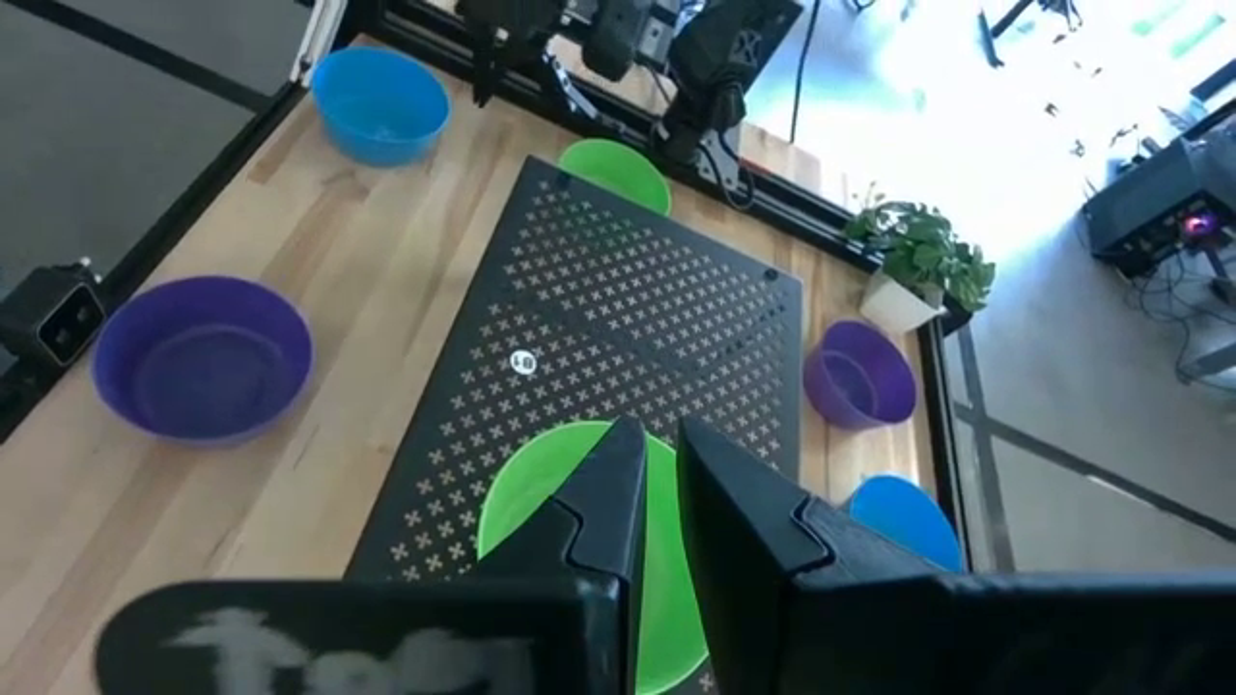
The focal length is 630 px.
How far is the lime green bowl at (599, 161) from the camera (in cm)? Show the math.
Physical span ~ 11.2 cm
Edges: (568, 146), (669, 191)
Apparent span = sqrt((669 - 568)**2 + (191 - 146)**2) = 111 px
Depth = focal length * physical span / apparent span = 630 * 11.2 / 111 = 63.6 cm
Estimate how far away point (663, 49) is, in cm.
66.7
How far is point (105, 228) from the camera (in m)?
1.28
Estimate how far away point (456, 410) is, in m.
0.33
